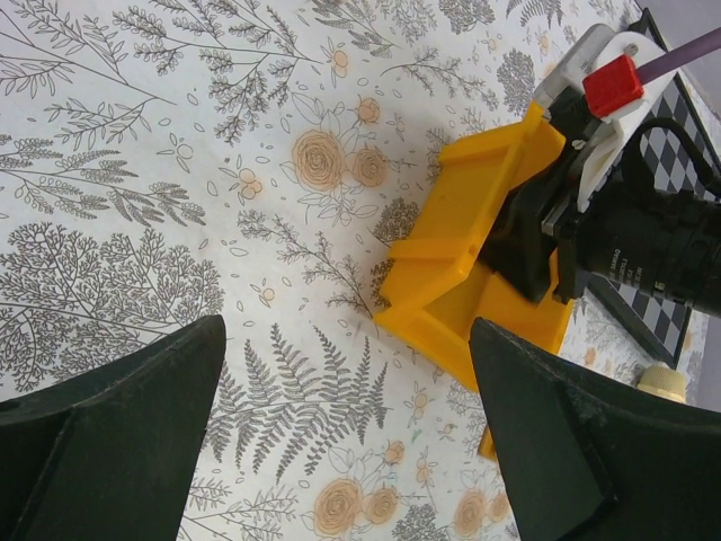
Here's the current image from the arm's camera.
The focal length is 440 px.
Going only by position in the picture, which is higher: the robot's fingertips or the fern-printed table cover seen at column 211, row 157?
The fern-printed table cover seen at column 211, row 157 is higher in the picture.
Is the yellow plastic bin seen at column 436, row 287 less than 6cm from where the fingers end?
Nope.
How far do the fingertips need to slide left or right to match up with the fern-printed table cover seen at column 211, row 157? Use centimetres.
Roughly 7.8cm to the left.
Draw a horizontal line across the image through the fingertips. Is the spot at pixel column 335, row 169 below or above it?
In the image, the spot at pixel column 335, row 169 is above the fingertips.
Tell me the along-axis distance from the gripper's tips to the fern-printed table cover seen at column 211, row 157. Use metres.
0.129m more.
